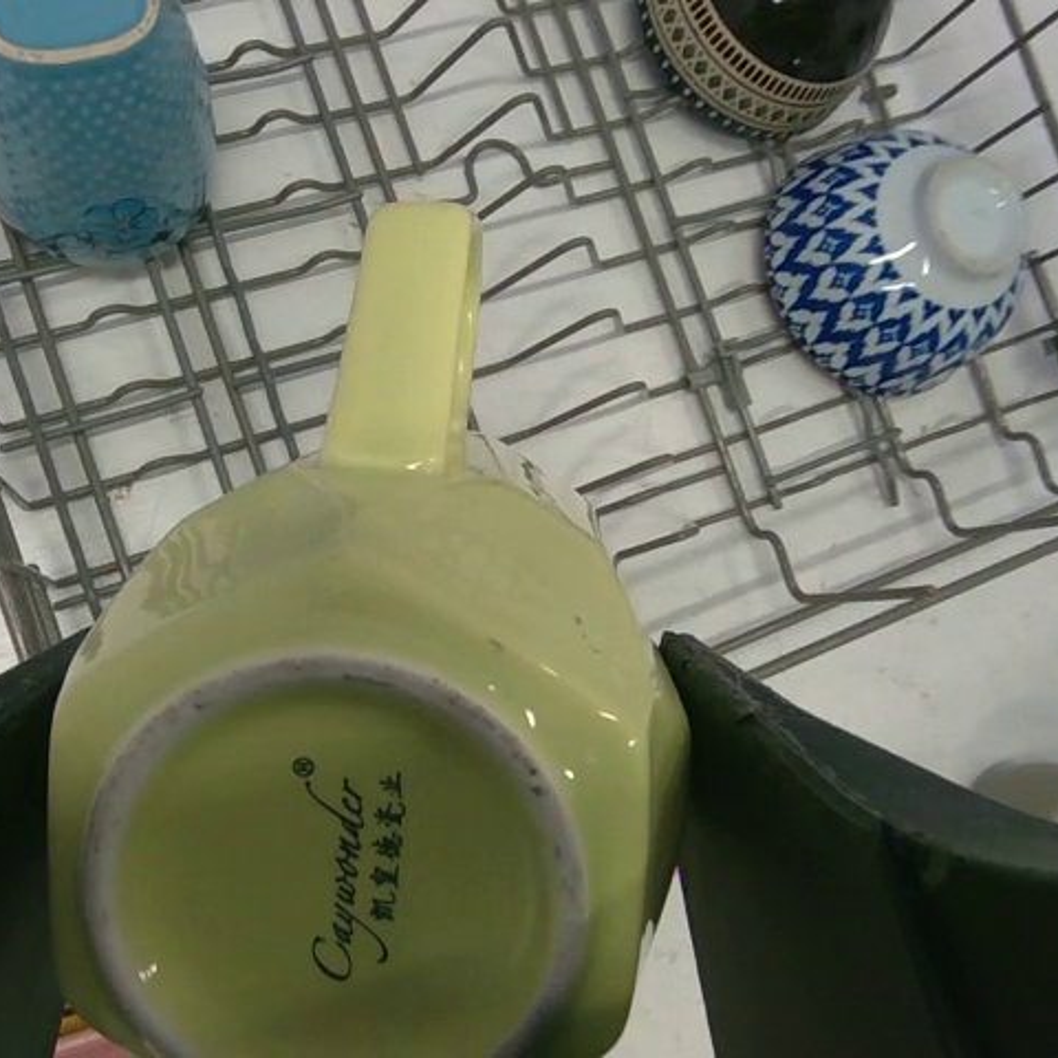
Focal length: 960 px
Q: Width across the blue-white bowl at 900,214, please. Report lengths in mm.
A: 97 mm.
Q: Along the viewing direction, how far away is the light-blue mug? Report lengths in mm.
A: 247 mm.
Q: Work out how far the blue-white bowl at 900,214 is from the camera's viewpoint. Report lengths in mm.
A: 371 mm.
